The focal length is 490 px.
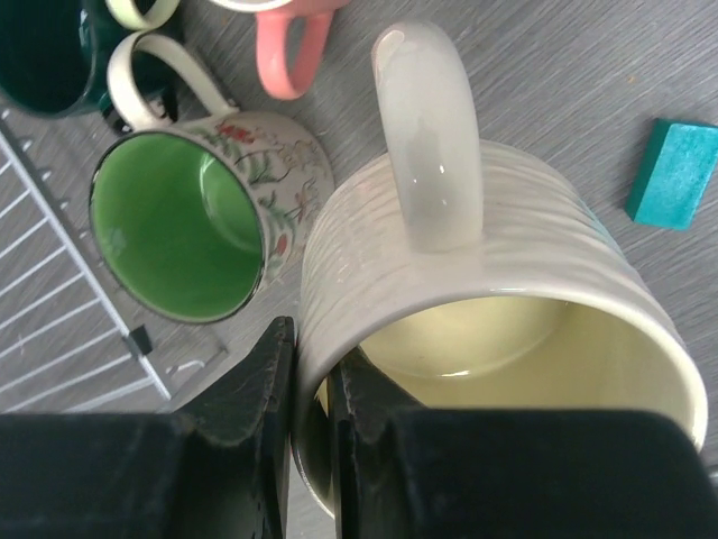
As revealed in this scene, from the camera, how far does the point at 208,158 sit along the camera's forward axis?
0.33m

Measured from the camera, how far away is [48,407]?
49.2cm

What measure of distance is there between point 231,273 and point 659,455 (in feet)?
0.94

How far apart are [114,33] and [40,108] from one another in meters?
0.07

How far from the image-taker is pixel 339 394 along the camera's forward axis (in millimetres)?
93

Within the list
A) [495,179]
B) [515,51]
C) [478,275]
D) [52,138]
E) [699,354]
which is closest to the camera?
[478,275]

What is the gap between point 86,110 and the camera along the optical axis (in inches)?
10.29

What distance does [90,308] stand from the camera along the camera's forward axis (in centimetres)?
42.1

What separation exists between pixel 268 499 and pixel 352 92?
10.37 inches

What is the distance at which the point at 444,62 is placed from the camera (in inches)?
3.70

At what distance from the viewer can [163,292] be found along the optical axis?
0.27 metres

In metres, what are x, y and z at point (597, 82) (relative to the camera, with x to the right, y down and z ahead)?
(0.123, -0.097, 0.262)

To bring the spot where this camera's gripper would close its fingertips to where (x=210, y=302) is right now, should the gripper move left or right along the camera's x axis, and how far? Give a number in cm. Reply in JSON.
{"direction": "left", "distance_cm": 6.8}

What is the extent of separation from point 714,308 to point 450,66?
0.899ft

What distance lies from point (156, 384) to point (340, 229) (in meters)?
0.25

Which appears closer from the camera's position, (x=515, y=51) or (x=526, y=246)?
(x=526, y=246)

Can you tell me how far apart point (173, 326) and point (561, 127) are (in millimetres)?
323

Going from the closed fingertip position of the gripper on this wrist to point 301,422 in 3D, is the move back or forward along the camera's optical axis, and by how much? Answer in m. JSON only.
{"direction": "back", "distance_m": 0.036}

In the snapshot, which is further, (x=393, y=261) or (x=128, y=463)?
(x=393, y=261)

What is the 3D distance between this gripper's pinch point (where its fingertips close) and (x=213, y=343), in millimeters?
273

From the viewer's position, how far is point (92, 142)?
1.169 feet

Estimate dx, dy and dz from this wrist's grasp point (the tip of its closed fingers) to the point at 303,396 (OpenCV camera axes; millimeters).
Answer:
(2, 9, -38)

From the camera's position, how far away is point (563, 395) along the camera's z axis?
166 mm

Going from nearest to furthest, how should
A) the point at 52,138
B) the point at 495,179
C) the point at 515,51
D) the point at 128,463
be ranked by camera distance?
the point at 128,463 < the point at 495,179 < the point at 515,51 < the point at 52,138

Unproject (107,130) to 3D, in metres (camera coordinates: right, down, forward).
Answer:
(-0.189, -0.104, 0.350)

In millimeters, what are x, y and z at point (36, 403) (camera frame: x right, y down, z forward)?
(-351, 146, 497)
